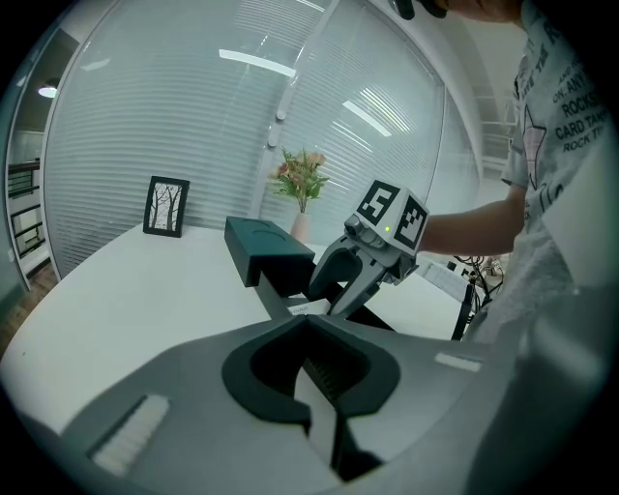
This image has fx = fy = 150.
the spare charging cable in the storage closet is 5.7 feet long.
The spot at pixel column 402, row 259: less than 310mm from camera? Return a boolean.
True
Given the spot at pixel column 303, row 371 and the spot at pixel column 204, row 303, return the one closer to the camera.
spot at pixel column 303, row 371
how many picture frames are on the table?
just one
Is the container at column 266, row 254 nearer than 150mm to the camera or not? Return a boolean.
False
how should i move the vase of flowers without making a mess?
grip the vase low and keep it upright so it doesn't tip or crush the blooms.
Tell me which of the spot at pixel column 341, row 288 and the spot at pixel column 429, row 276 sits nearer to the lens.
spot at pixel column 341, row 288
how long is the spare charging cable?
5.7 feet
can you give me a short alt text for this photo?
a fisheye view of a white table with a dark box, a framed tree picture, flowers and a gripper held by a person.
